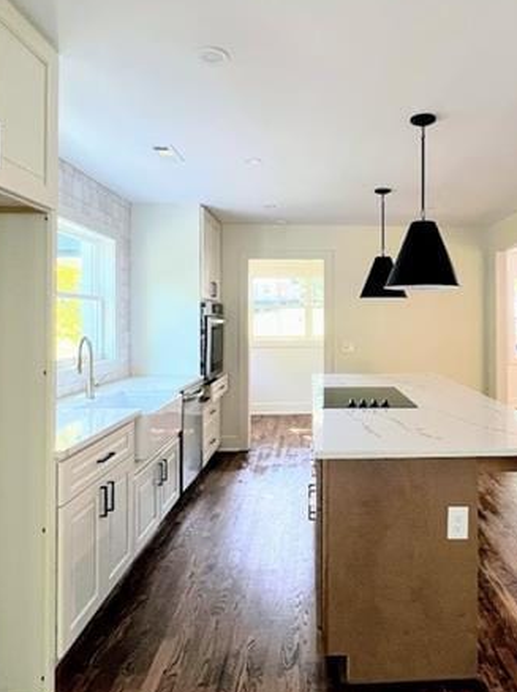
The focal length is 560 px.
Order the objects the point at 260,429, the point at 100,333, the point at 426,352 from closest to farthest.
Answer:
the point at 100,333 < the point at 426,352 < the point at 260,429

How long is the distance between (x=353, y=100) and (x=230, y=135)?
85 centimetres

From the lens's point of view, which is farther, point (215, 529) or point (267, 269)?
point (267, 269)

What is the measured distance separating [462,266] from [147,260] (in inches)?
136

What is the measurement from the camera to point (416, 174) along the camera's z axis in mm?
3799

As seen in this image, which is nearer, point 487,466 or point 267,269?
point 487,466

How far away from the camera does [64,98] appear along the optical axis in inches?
108

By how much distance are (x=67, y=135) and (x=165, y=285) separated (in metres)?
1.94

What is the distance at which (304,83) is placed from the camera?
2.36m

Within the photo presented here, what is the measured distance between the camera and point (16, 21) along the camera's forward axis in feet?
6.30

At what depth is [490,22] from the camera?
1.76 metres

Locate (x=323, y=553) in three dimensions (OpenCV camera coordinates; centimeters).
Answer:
(28, 84, 233)

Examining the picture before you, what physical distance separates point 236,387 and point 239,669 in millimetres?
3905

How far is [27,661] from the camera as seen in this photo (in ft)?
7.43

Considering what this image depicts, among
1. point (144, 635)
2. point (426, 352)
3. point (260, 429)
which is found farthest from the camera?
point (260, 429)

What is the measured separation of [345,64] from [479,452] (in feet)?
5.36

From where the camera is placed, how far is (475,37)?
6.11 feet

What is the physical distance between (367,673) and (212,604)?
0.94 m

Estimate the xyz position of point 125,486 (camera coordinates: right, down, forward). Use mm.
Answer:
(-674, 729, 3122)

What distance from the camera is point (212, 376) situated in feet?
17.5

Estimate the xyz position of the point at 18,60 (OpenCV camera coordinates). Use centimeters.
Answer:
(-80, -97, 196)

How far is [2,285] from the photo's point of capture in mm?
2196

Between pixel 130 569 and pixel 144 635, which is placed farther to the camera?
pixel 130 569
